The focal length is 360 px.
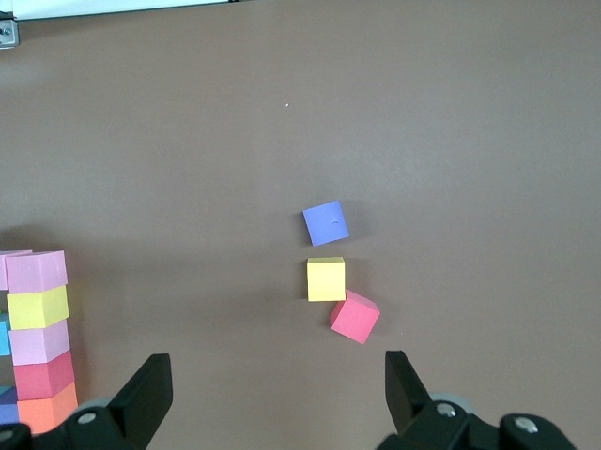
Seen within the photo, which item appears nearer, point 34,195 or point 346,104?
point 346,104

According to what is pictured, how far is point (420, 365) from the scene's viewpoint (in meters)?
0.640

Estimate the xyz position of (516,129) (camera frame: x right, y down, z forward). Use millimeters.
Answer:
(358, -162, 603)

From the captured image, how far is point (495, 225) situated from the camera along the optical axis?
616 mm

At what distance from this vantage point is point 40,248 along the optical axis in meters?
0.663

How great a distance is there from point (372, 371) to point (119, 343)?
465mm

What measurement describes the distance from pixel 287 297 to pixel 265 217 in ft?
0.481

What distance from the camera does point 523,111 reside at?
600 millimetres

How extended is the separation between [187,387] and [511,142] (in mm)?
717

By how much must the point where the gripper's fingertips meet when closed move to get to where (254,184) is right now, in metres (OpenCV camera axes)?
(-0.073, -0.133, 0.469)

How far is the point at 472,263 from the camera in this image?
0.622m

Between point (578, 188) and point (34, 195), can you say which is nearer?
point (578, 188)

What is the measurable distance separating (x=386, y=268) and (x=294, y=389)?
0.904 ft

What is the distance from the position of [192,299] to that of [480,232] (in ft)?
1.702

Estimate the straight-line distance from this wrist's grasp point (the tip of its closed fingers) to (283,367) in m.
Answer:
0.528

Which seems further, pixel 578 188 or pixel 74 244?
pixel 74 244

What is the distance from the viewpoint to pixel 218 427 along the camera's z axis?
2.193 feet

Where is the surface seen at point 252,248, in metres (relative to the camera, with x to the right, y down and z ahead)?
(-0.089, 0.040, 0.642)

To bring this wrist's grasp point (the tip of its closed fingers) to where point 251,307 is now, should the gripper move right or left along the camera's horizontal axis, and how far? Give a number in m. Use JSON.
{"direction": "left", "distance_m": 0.081}

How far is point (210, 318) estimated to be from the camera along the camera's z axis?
2.147 feet

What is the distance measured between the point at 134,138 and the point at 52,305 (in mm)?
323

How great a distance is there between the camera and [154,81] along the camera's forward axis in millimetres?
630

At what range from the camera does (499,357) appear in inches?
24.86

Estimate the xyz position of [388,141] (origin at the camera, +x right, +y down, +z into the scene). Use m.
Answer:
(0.145, -0.145, 0.616)

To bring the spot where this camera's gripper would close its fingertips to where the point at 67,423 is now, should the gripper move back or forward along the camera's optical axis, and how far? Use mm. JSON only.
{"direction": "back", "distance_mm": 64}
